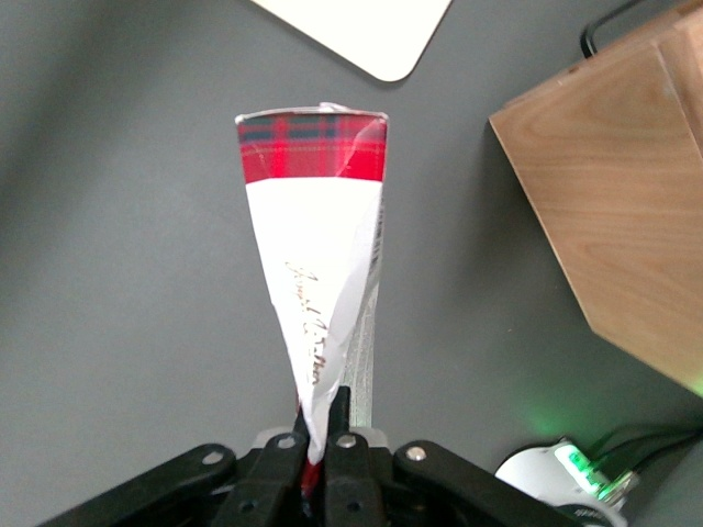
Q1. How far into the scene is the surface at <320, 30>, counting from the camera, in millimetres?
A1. Approx. 530 mm

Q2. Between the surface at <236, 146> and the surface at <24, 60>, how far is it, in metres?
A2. Approx. 0.269 m

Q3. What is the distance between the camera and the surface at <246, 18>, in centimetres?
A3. Approx. 52.6 cm

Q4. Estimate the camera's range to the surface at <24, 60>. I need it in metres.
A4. Approx. 0.521 m

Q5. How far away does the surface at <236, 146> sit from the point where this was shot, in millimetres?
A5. Approx. 558 mm

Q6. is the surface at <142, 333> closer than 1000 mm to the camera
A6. Yes

